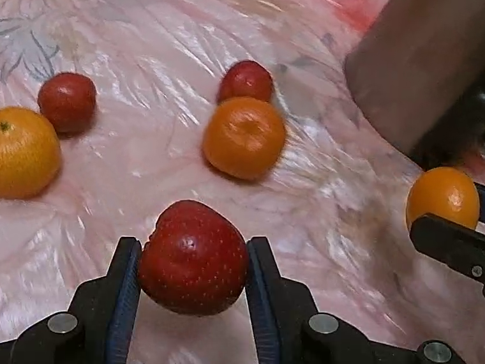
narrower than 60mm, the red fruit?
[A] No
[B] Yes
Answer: B
